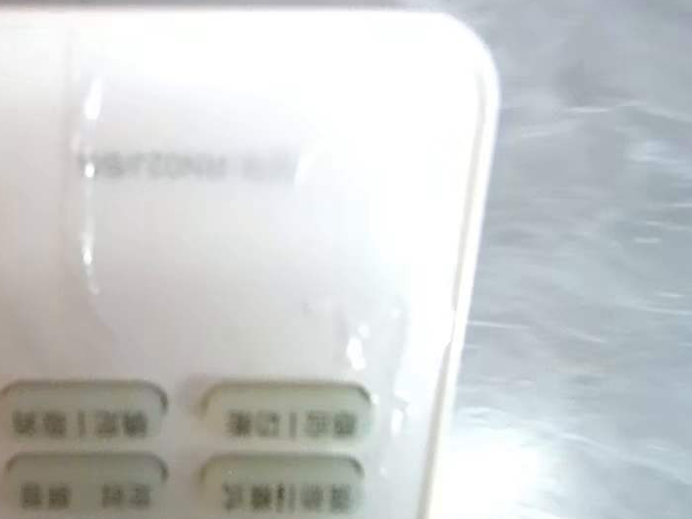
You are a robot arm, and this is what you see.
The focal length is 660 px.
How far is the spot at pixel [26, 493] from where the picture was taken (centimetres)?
5.6 centimetres
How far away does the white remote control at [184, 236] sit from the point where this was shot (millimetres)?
54 millimetres
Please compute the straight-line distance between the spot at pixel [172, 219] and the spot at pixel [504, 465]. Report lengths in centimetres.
17.5 centimetres
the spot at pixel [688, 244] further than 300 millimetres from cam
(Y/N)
N
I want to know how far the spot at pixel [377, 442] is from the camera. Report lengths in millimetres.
64 millimetres
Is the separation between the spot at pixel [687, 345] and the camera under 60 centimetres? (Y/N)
Y
